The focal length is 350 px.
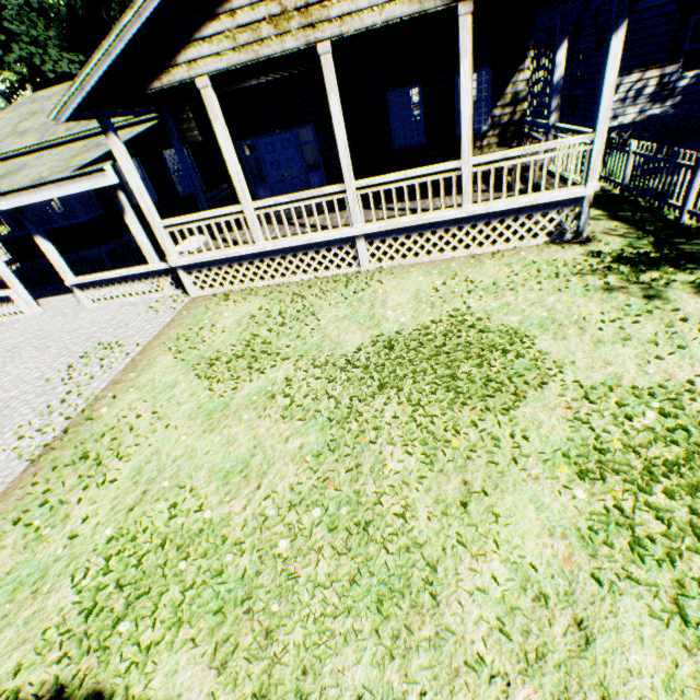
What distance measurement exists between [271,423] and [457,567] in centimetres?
302

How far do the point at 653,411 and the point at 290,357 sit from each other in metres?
5.17

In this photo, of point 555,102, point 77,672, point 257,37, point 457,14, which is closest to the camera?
point 77,672

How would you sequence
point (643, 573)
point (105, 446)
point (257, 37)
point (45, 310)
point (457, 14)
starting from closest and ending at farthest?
point (643, 573)
point (105, 446)
point (457, 14)
point (257, 37)
point (45, 310)

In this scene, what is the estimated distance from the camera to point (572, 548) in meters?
3.07

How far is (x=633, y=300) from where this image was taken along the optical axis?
18.9ft

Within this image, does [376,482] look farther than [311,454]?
No

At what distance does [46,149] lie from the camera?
466 inches

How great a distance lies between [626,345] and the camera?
16.3ft

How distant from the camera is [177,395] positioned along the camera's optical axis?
617 cm

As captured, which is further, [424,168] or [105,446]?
[424,168]

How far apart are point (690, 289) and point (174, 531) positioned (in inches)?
326

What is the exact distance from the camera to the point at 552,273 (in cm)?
696

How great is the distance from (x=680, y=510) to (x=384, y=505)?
8.79 ft

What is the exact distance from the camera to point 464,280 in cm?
737

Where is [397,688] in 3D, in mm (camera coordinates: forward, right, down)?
(2574, 350, 2490)

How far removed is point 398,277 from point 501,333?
3211 millimetres

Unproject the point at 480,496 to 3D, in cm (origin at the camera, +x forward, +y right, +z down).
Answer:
(362, 135, 151)

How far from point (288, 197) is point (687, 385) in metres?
7.80

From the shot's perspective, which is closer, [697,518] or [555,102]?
[697,518]

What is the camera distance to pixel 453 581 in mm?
3051

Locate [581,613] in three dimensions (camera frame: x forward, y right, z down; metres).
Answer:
(2.71, 1.79, 2.04)

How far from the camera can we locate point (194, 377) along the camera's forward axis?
652cm
